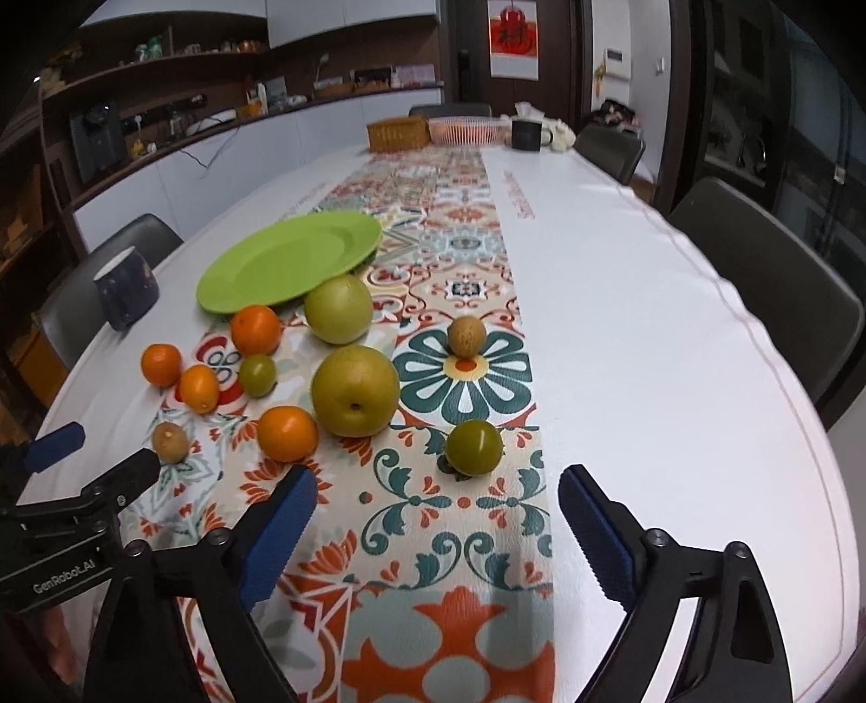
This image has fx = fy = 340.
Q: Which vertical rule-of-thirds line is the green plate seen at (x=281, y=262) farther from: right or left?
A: right
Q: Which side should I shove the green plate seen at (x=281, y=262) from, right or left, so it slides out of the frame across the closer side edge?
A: right
